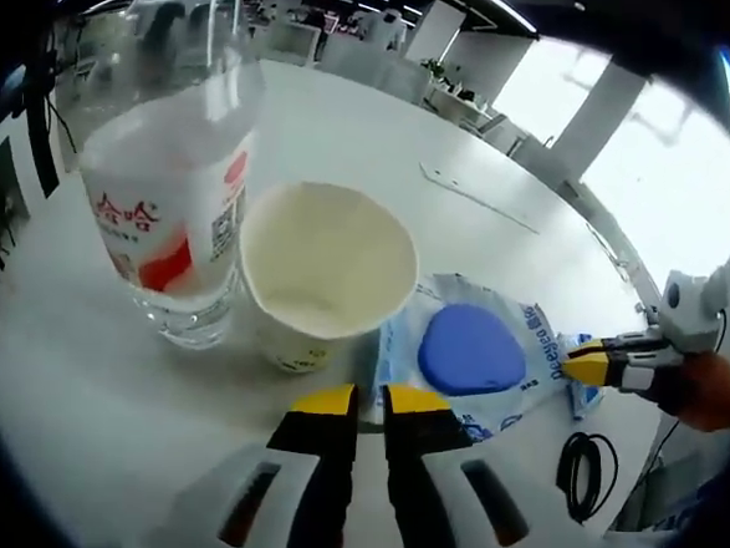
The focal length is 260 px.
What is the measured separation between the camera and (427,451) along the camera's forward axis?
0.064 m

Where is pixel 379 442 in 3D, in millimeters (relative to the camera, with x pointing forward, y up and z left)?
(127, -96, -8)

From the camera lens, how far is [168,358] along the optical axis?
0.109m

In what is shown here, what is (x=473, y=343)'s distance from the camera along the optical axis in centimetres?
18.3

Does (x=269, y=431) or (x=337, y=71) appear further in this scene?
(x=337, y=71)

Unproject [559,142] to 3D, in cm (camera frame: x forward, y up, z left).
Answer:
(222.0, 158.0, -232.9)

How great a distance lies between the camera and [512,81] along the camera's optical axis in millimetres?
2979

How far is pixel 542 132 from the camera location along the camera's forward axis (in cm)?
255.0

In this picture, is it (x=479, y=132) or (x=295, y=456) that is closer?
(x=295, y=456)

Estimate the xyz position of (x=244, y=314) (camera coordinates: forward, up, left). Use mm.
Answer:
(144, -24, 72)

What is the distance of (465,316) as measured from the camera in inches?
7.71

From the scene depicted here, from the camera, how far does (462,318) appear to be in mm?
194

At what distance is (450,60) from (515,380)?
21.156 ft

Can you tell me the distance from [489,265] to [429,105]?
17.618ft

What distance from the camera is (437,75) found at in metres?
2.550

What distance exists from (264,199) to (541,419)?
27.1 centimetres

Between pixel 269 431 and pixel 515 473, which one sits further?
pixel 269 431

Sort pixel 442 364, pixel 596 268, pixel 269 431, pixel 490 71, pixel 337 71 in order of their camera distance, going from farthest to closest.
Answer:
pixel 490 71 > pixel 337 71 > pixel 596 268 > pixel 442 364 > pixel 269 431

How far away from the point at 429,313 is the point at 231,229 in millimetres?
149

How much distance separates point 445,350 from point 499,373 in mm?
55

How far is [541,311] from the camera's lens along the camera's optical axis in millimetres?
234

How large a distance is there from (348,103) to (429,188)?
31.4 cm

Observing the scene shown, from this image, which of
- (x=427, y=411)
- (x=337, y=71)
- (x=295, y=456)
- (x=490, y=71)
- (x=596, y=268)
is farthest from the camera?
(x=490, y=71)
